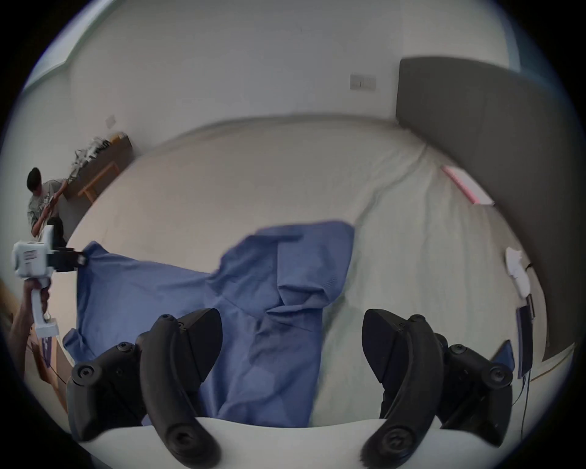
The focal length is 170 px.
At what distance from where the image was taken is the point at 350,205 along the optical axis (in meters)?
0.309

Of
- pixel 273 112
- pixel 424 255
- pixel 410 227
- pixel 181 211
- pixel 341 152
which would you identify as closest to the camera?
pixel 424 255

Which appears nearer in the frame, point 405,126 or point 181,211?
point 181,211

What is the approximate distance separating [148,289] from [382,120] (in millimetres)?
1235

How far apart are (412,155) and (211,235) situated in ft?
2.101

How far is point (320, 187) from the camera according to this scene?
35.6cm

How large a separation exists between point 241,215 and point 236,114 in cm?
107.2

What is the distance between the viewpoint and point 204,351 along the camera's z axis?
6.6 cm

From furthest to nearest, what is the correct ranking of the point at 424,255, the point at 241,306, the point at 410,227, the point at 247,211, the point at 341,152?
the point at 341,152
the point at 247,211
the point at 410,227
the point at 424,255
the point at 241,306

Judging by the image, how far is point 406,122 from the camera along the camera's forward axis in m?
0.758

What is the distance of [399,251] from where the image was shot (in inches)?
9.27

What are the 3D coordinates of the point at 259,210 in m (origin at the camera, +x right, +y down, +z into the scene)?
(-0.064, -0.045, 0.323)

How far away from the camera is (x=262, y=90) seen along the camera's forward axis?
857mm

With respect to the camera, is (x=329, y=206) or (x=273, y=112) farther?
(x=273, y=112)

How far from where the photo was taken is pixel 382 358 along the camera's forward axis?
2.44 inches

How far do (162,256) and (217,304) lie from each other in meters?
0.169

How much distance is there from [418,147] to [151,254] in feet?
2.974

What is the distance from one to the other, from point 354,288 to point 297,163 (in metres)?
0.354

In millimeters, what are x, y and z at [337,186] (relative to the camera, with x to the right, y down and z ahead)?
(94, -102, 353)

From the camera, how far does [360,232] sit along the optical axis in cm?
26.6

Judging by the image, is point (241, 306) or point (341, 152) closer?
point (241, 306)

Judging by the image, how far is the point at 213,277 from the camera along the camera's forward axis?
22.0cm

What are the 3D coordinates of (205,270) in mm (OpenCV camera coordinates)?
(-135, 56, 244)
